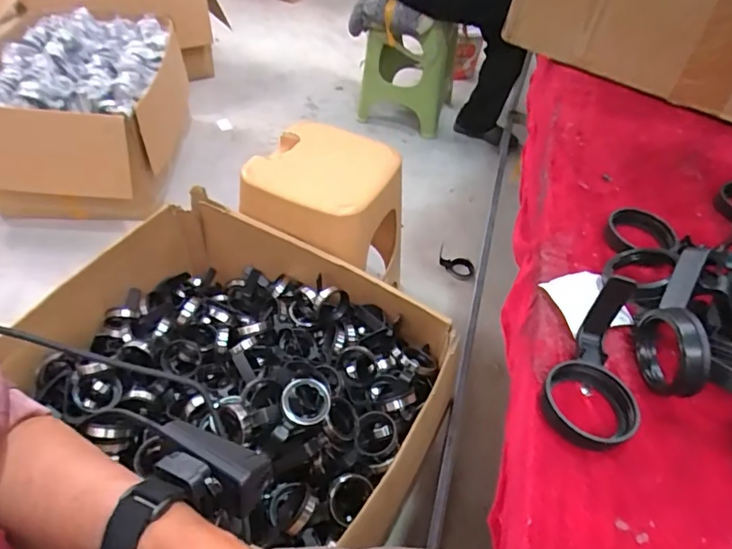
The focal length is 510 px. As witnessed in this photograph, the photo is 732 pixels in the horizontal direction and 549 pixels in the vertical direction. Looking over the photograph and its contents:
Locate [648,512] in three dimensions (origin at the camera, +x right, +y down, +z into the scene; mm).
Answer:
(201, 169, 363)

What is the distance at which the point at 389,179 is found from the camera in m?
1.05

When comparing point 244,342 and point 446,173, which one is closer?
point 244,342

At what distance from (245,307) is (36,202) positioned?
0.79 metres

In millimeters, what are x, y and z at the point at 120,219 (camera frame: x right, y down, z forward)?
(-744, -168, 1548)

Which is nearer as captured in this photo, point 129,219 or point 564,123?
point 564,123

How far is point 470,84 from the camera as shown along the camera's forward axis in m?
2.43

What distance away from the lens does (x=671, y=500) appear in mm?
371

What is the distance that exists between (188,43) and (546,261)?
2.36 m

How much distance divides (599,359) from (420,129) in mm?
1739

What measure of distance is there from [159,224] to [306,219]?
331mm

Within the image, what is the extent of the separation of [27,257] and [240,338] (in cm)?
87.1

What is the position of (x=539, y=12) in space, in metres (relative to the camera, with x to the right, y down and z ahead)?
(0.290, -0.439, 0.855)

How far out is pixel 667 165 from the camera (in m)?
0.68

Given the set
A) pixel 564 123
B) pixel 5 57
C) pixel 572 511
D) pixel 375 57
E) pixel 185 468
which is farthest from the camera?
pixel 375 57

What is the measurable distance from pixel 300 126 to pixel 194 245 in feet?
1.20

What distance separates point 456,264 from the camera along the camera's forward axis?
5.068ft

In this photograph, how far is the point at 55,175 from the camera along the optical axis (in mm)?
1370

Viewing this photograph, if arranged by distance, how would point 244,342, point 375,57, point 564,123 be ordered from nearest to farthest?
point 564,123
point 244,342
point 375,57

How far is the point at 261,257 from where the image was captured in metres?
1.11

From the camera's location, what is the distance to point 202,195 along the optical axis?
1.08 meters

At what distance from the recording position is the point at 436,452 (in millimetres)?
1001
